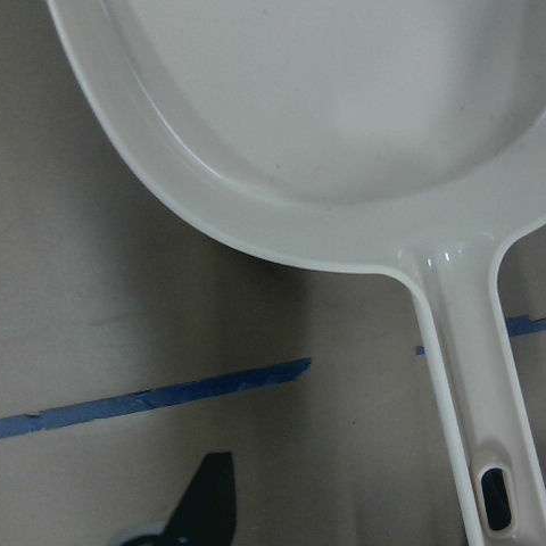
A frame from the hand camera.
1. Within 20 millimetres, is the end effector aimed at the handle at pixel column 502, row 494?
No
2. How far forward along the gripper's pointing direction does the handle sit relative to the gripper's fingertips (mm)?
The handle: 7 millimetres.
